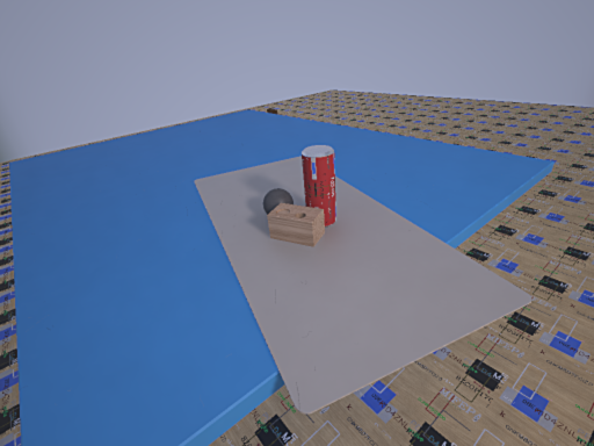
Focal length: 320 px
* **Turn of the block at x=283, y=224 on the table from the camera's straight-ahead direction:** 61°
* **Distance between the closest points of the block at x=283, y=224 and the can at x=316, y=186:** 0.006 metres
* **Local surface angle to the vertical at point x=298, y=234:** 0°
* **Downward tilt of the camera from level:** 29°
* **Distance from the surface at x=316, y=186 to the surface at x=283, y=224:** 0.081 metres
